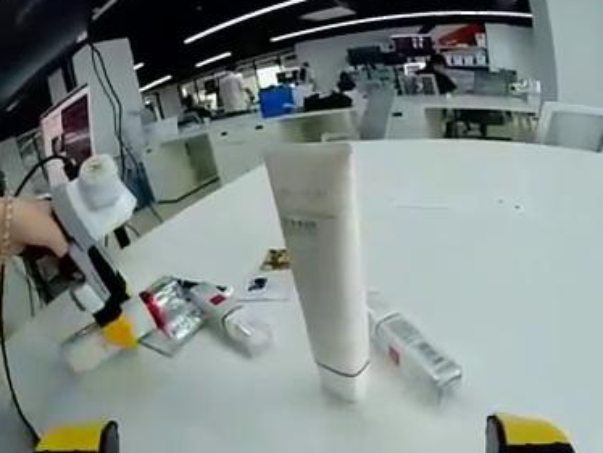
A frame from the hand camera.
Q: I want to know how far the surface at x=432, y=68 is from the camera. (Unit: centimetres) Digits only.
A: 318.6
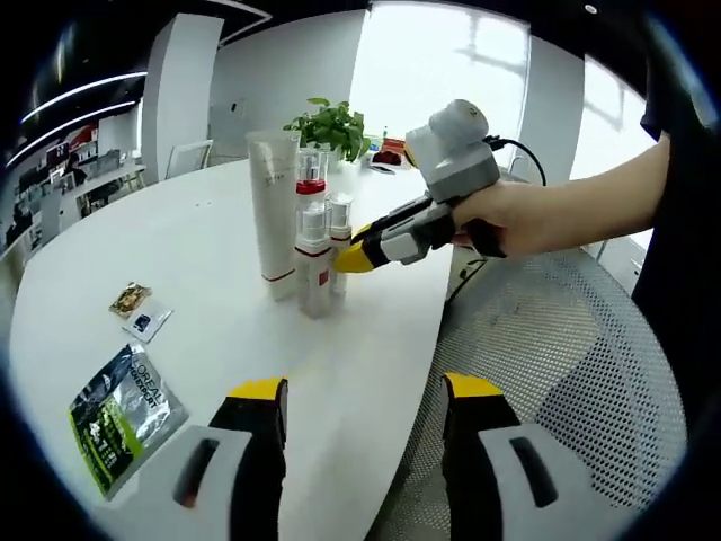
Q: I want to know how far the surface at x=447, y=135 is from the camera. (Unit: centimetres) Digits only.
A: 15.2
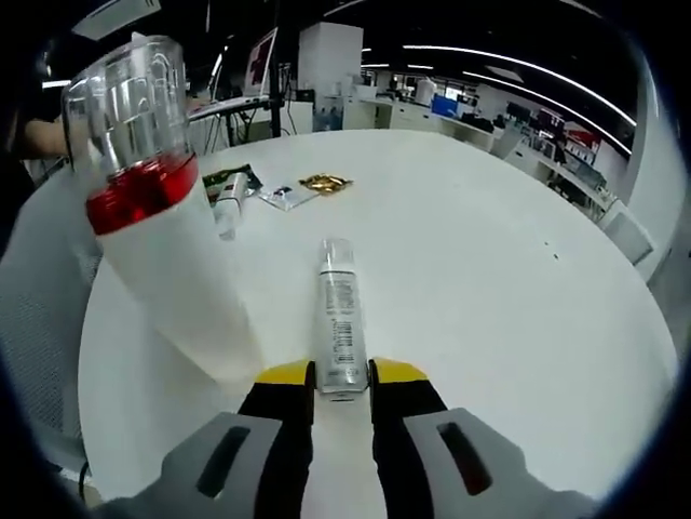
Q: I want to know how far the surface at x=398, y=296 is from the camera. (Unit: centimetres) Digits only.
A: 18.3
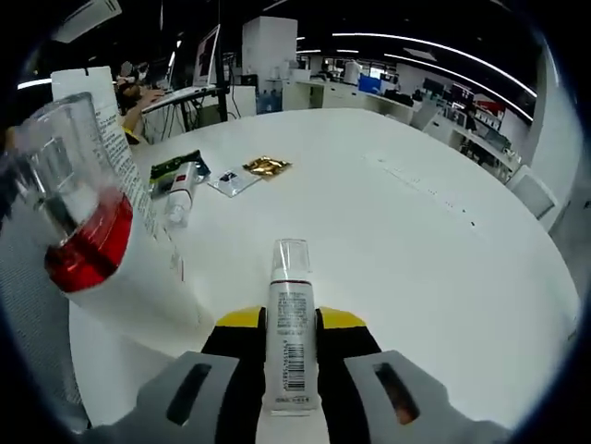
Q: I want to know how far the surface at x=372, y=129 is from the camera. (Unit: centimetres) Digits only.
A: 56.0
